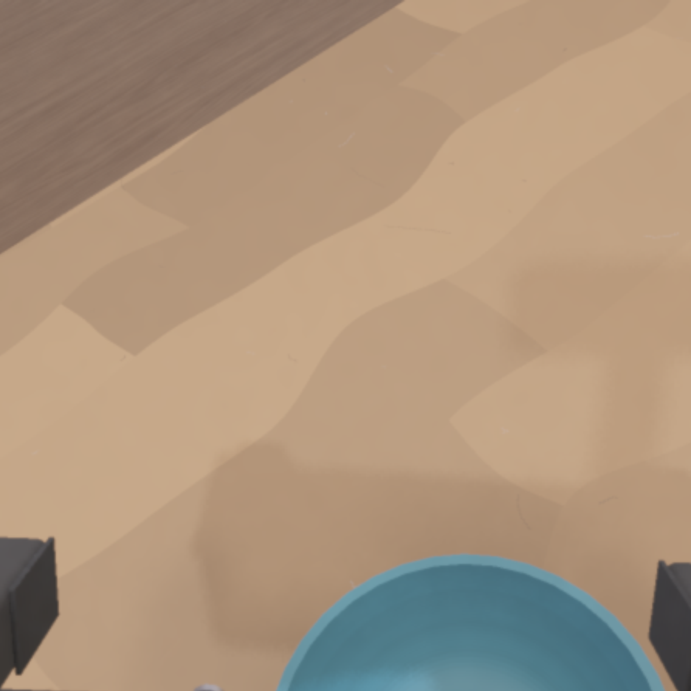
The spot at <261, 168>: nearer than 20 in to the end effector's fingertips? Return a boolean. True
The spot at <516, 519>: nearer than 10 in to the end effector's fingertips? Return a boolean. True
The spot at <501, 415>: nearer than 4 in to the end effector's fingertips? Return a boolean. False
